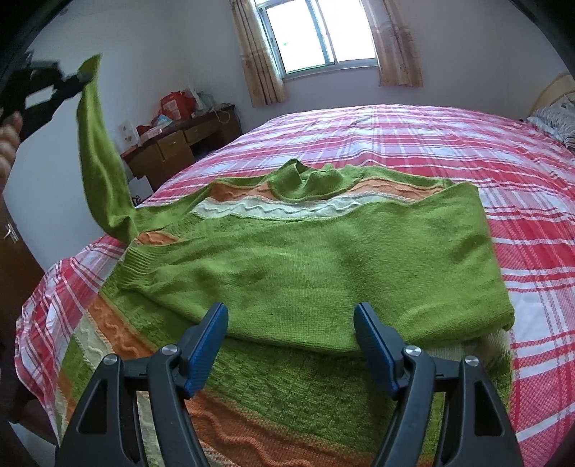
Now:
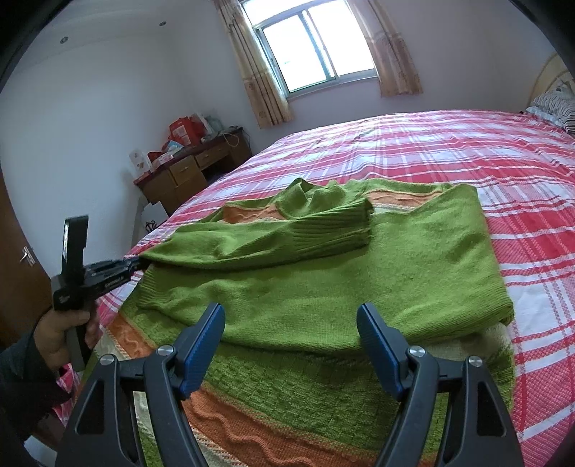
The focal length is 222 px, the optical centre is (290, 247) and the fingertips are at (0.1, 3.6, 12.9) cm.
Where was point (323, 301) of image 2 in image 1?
[323, 294]
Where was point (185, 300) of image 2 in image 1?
[170, 284]
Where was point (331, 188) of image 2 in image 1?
[328, 172]
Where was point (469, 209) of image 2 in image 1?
[473, 209]
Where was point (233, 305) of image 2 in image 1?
[222, 291]
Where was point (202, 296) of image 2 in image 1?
[188, 280]
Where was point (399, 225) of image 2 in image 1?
[400, 216]
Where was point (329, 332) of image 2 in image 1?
[331, 329]
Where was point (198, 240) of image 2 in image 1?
[184, 217]
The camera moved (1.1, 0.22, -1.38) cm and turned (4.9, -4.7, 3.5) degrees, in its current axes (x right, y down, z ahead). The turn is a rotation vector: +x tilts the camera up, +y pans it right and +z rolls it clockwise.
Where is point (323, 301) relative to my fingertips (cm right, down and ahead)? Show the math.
In image 1: (323, 294)
Lens distortion: small
Corrected for the turn = (323, 294) rotated by (-4.9, 4.7, -3.5) degrees = (346, 312)
Parallax in x = 346 - 323 = 23 px
Pixels from centre = 346 - 290 = 56 px
Depth = (focal length · move right - pixels from centre · move ahead) / parallax = (222 · 1.1 - 56 · (-1.38)) / 23 = (244.2 - (-77.28)) / 23 = 321.48 / 23 = 14.0 cm
Right of the camera ≈ 2.2 cm
Down from the camera ≈ 3.6 cm
Offset = (right, down, depth) - fingertips = (2.2, 3.6, 14.0) - (0.1, 3.6, 12.9) = (2.1, 0.0, 1.1) cm
Would the fingertips close on that exact spot? maybe
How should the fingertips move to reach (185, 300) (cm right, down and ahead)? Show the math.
In image 1: (170, 284)
Lens distortion: too large to triangulate
Estimated depth ≈ 18.7 cm
Right of the camera ≈ -9.8 cm
Down from the camera ≈ 5.0 cm
Offset = (right, down, depth) - fingertips = (-9.8, 5.0, 18.7) - (0.1, 3.6, 12.9) = (-9.9, 1.4, 5.8) cm
Would the fingertips close on that exact spot? no
